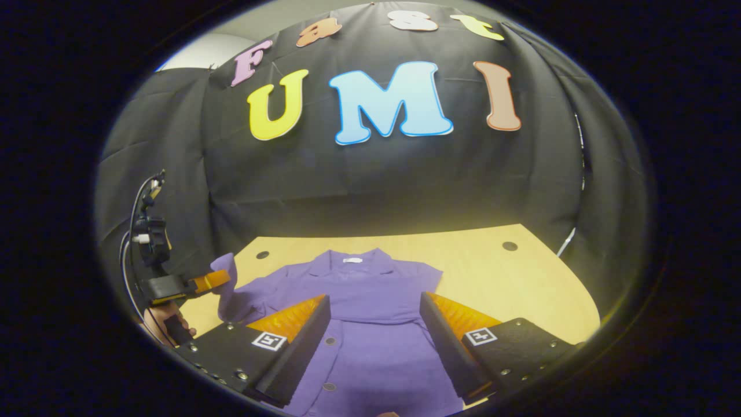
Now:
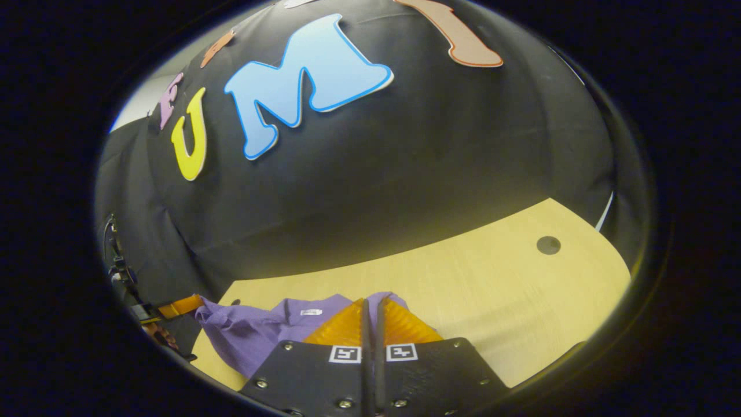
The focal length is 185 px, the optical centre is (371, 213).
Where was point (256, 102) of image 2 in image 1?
[359, 107]
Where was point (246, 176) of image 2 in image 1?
[328, 154]
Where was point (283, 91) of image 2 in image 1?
[383, 110]
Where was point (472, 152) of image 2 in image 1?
[477, 182]
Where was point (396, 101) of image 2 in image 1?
[447, 140]
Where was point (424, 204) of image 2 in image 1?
[441, 205]
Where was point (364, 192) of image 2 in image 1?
[410, 188]
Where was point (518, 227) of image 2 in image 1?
[493, 233]
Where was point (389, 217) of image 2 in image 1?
[418, 207]
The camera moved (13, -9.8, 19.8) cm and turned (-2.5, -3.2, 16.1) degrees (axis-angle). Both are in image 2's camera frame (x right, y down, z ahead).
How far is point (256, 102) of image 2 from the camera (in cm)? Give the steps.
In image 1: (359, 107)
Lens distortion: too large to triangulate
Depth by eye ≈ 26.5 cm
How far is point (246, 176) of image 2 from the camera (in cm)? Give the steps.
In image 1: (328, 154)
Lens distortion: too large to triangulate
Depth by eye ≈ 35.7 cm
